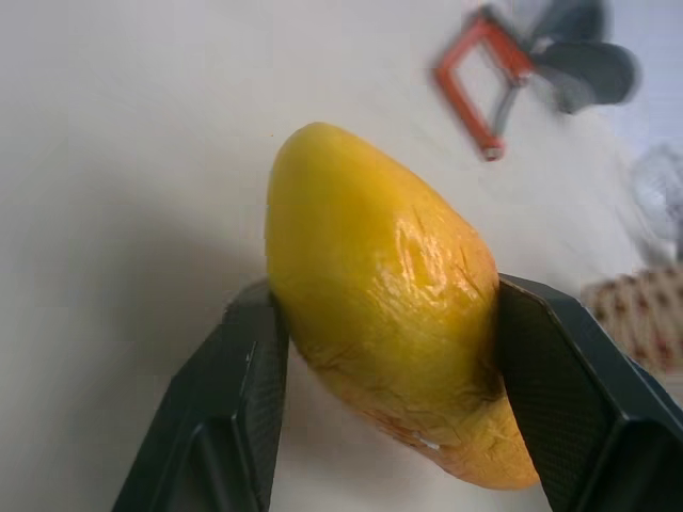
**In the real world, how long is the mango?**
67 mm.

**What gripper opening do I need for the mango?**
41 mm.

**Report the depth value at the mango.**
69 mm.

